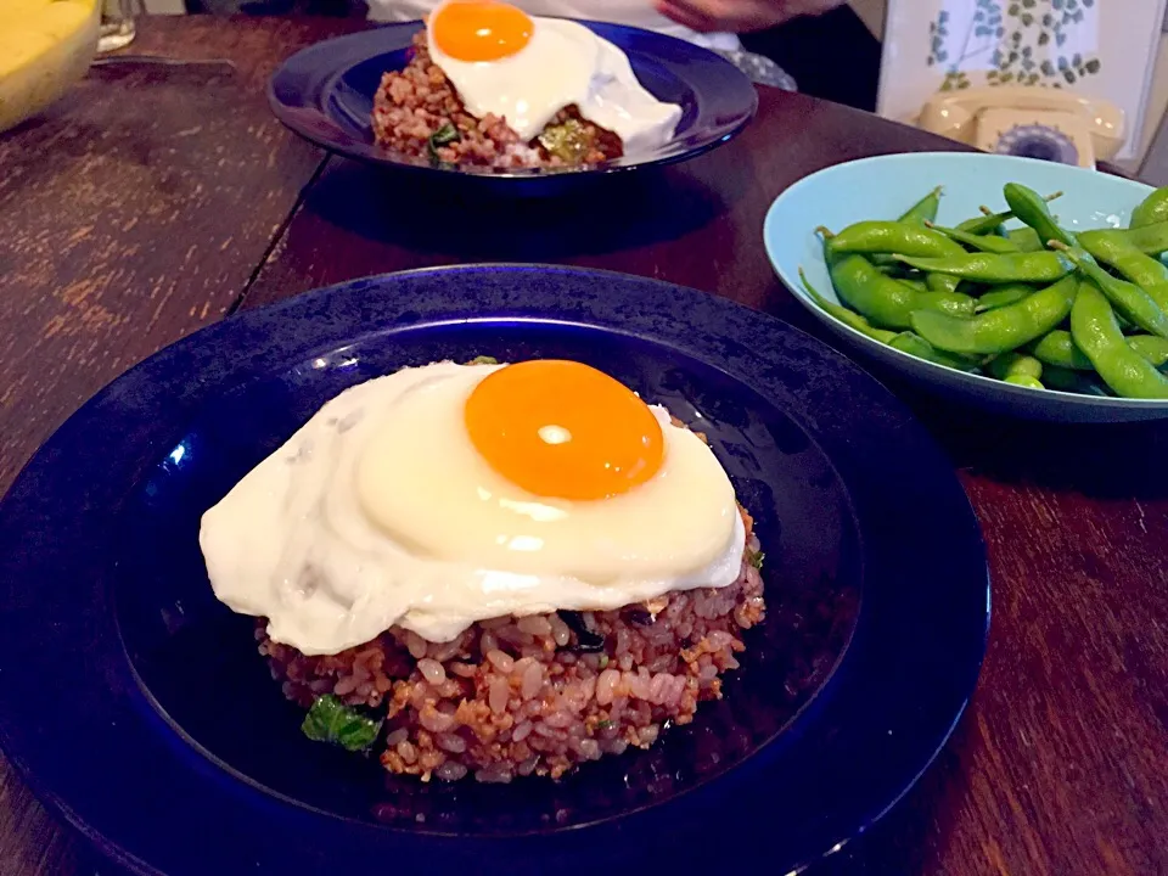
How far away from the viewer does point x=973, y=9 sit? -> Roughly 954 mm.
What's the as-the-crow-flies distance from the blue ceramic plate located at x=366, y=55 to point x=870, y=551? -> Roughly 408 mm.
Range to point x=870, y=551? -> Roughly 372 mm.
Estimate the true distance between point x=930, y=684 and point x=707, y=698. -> Roughly 64 mm.
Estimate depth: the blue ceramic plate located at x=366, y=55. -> Roughly 658 mm.
